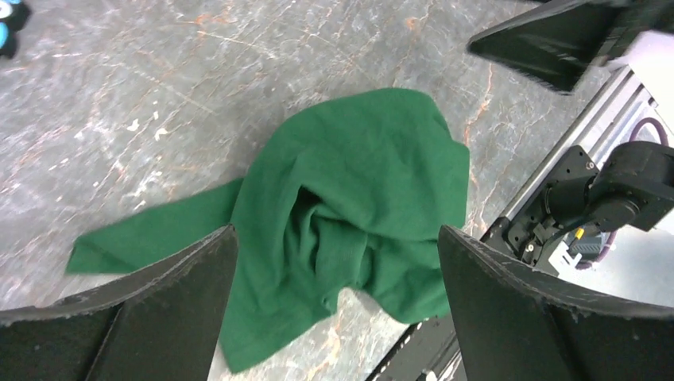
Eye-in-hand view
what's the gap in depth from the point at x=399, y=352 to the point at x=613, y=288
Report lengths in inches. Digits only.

4.4

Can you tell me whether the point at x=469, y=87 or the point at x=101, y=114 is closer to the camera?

point at x=101, y=114

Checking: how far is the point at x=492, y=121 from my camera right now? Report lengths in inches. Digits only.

18.4

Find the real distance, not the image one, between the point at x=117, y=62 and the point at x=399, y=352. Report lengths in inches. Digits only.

16.5

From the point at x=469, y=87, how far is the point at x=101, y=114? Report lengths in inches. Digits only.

16.9

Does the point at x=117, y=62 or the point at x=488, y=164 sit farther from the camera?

point at x=488, y=164

